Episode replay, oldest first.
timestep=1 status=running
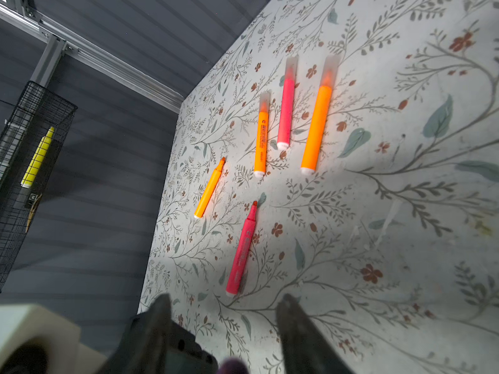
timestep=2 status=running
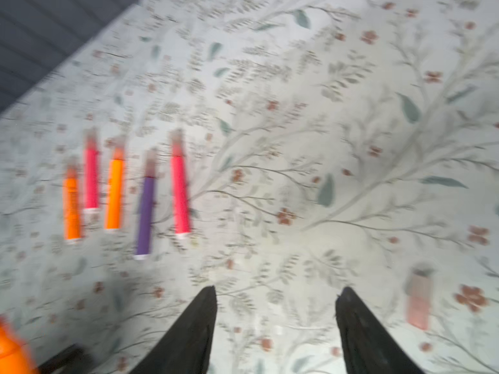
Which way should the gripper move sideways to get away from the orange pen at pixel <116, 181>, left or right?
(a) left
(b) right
b
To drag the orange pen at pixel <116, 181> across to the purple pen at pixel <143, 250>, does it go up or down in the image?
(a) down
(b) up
a
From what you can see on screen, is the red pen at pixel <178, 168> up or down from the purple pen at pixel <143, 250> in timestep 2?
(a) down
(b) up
b
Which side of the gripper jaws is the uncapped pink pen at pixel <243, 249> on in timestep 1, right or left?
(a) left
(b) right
b
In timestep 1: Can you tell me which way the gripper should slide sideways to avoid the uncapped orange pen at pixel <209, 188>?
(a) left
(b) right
b
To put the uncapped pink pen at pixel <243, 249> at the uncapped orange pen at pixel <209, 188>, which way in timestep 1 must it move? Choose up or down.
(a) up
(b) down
a
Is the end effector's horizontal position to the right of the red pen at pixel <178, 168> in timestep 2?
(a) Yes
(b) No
a
